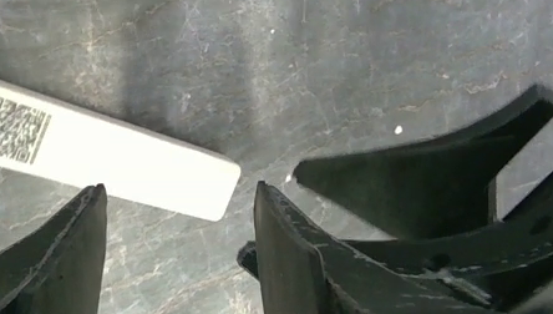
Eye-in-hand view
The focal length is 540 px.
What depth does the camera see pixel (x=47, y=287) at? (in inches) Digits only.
3.1
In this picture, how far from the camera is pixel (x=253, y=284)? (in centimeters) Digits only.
36.7
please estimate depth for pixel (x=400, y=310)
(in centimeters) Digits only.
7.1
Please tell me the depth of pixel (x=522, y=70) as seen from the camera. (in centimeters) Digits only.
46.8
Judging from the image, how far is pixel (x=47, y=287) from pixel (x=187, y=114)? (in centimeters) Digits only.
22.3
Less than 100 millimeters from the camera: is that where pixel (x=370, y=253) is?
no
